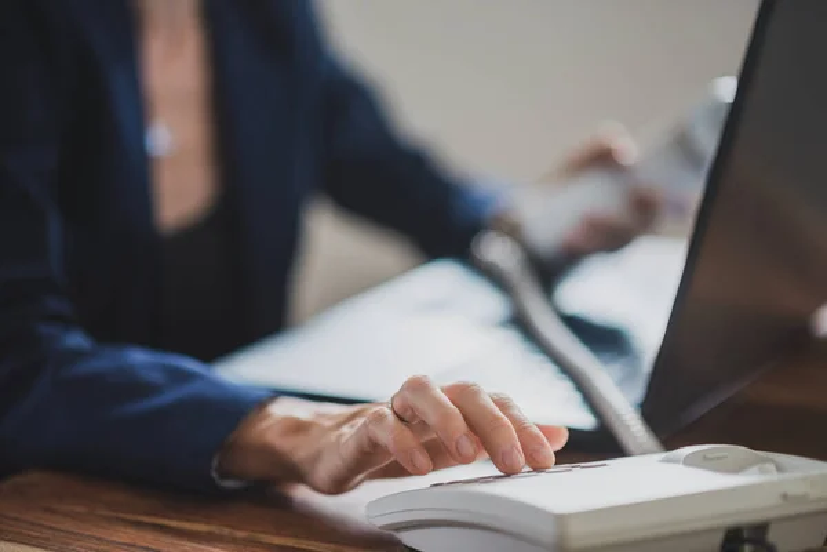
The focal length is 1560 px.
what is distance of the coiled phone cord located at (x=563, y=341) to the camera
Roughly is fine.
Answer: 1.07m
